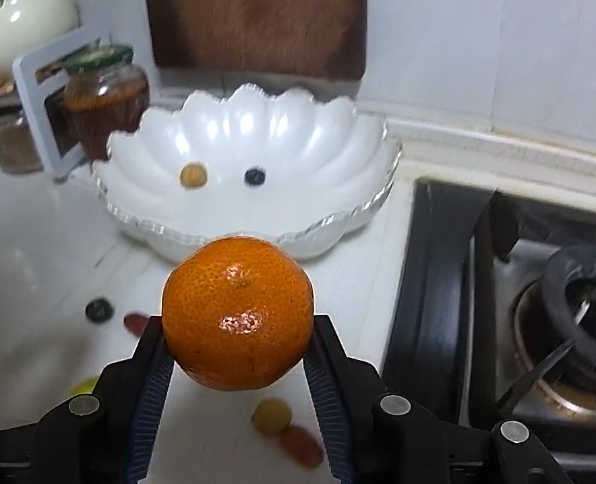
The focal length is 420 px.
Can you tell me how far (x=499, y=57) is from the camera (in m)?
0.384

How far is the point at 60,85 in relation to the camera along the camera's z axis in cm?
41.2

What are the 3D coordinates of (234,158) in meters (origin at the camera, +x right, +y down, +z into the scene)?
(-0.072, -0.095, 0.463)

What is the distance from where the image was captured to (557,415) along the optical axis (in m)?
0.214

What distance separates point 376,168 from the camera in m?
0.384

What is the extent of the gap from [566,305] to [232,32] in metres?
0.425

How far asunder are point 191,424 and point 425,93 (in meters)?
0.407

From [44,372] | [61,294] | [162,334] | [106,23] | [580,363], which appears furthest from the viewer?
[106,23]

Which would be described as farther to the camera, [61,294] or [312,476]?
[61,294]

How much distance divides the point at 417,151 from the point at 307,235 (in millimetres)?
257

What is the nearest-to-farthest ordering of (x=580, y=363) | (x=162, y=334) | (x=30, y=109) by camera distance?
(x=162, y=334)
(x=580, y=363)
(x=30, y=109)

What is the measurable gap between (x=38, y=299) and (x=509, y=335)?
382mm

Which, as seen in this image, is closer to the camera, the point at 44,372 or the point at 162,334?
the point at 162,334

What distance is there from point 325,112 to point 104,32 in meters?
0.328

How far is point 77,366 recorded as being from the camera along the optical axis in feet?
0.860

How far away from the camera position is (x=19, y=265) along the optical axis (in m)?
0.342

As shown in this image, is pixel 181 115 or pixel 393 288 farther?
pixel 181 115

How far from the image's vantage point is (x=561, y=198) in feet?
1.365

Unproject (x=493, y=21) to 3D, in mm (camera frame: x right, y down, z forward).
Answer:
(216, -225, 361)

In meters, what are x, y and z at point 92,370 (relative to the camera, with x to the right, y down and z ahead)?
(-0.142, 0.094, 0.261)

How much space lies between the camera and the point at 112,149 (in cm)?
38.0

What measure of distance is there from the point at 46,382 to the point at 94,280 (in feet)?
0.354

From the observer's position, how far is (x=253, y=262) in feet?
0.363
